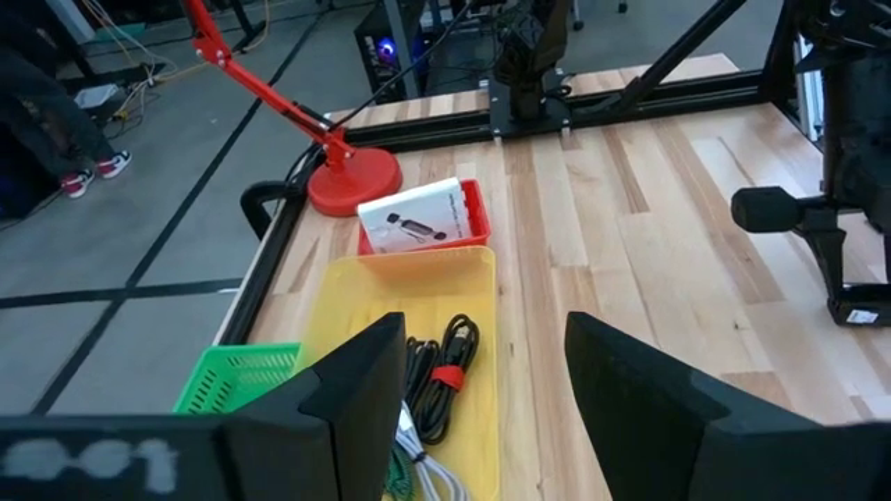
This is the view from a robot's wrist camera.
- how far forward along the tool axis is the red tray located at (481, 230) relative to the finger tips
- Roughly 42.0 cm.
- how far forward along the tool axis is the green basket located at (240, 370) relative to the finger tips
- Roughly 30.2 cm.
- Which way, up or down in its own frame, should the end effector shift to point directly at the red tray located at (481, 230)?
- In the end effector's frame, the vertical direction toward the red tray located at (481, 230) is down.
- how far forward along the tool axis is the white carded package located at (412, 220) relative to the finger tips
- Roughly 40.0 cm.
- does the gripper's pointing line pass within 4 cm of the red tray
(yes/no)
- No
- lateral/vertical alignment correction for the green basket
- Adjust 22.9 cm to the left and 21.8 cm down.
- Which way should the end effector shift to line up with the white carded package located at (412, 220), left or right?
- From what I can see, left.
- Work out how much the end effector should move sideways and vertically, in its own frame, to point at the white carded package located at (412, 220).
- The sideways and vertical offset from the gripper's axis to the white carded package located at (412, 220) is 5.2 cm to the left and 8.3 cm down.
